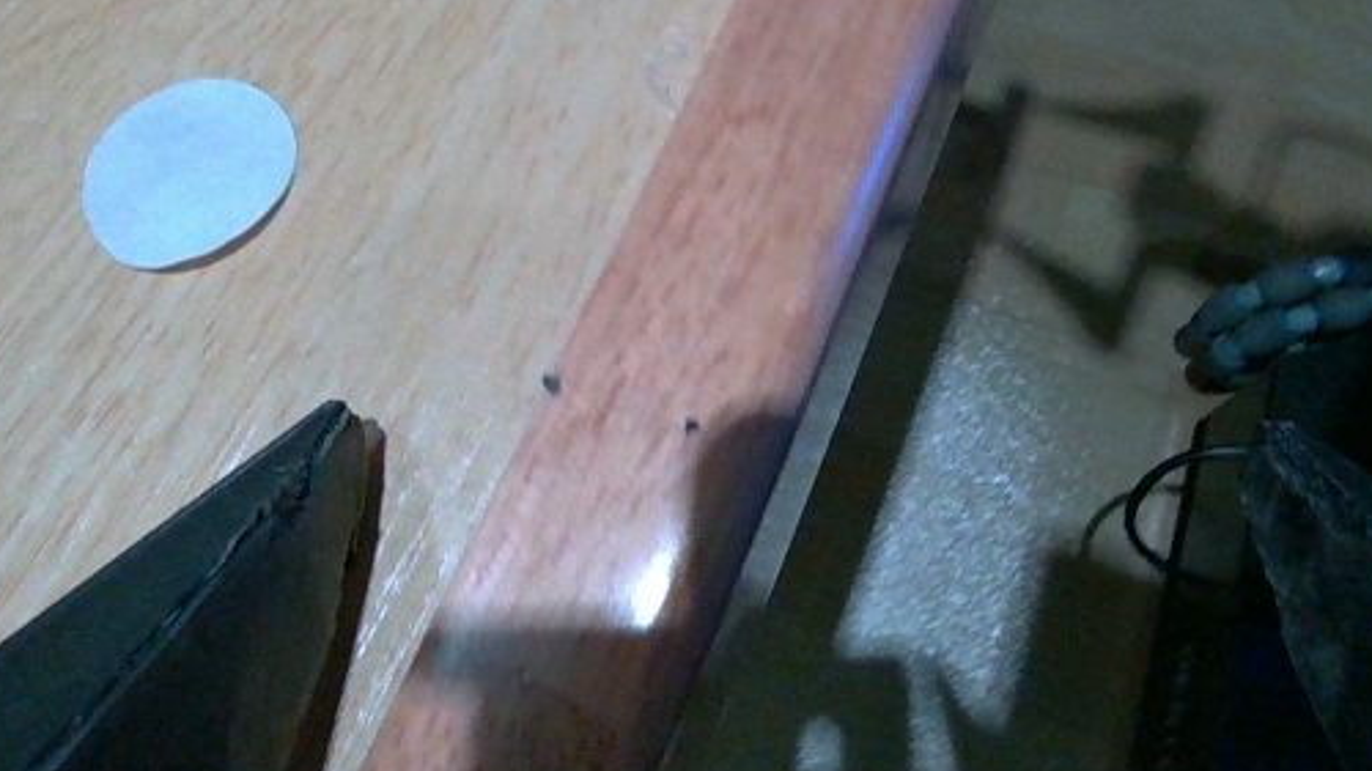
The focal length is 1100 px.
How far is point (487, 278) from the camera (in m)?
0.118
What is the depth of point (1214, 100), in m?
0.842
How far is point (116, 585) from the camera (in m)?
0.074
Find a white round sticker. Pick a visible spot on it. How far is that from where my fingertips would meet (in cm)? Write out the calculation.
Where the fingertips would meet: pixel (802, 457), depth ~ 10.2 cm
White round sticker: pixel (187, 174), depth ~ 12.6 cm
Forward = object depth - fingertip depth = 12.6 - 10.2 = 2.4 cm
Right of the fingertips ~ -6.9 cm
Down from the fingertips ~ -2.7 cm
Distance = sqrt(forward**2 + right**2 + down**2) = sqrt(2.4**2 + (-6.9)**2 + (-2.7)**2) = 7.8 cm
